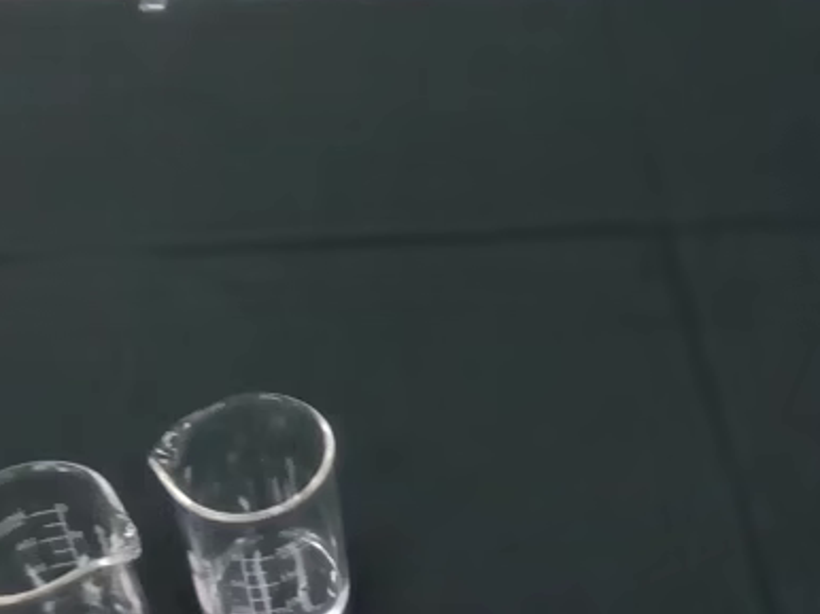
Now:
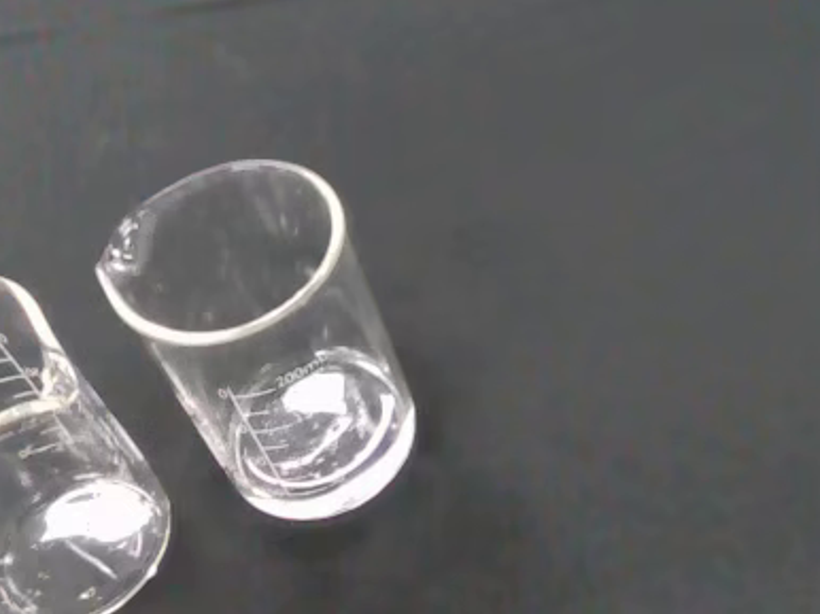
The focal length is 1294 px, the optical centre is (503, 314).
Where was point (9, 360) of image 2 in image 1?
[62, 524]
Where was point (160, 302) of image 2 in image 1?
[191, 487]
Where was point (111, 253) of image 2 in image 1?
[157, 450]
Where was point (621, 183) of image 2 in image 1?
[500, 423]
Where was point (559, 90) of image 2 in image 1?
[456, 347]
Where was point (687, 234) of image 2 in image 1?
[547, 465]
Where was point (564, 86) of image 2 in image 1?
[459, 344]
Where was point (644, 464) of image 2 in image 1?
out of view
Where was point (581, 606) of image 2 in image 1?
out of view
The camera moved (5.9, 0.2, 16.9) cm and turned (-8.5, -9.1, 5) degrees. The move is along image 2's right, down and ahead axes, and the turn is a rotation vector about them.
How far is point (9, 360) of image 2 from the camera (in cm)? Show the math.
Same point in image 1: (62, 524)
Lens distortion: small
With the camera's turn undone = (62, 524) rotated by (8.5, 9.1, -5) degrees = (297, 353)
Disparity in x = 297 - 9 = 288 px
Pixels from centre = 297 - 503 = -206 px
Depth = (focal length * move right - pixels from centre * move ahead) / disparity = (1294 * 5.9 - (-206) * 16.9) / 288 = (7634.6 - (-3481.4)) / 288 = 11116 / 288 = 38.6 cm
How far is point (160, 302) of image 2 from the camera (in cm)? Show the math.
Same point in image 1: (191, 487)
Lens distortion: small
With the camera's turn undone = (191, 487) rotated by (8.5, 9.1, -5) degrees = (412, 309)
Disparity in x = 412 - 160 = 252 px
Pixels from centre = 412 - 503 = -91 px
Depth = (focal length * move right - pixels from centre * move ahead) / disparity = (1294 * 5.9 - (-91) * 16.9) / 252 = (7634.6 - (-1537.9)) / 252 = 9172.5 / 252 = 36.4 cm
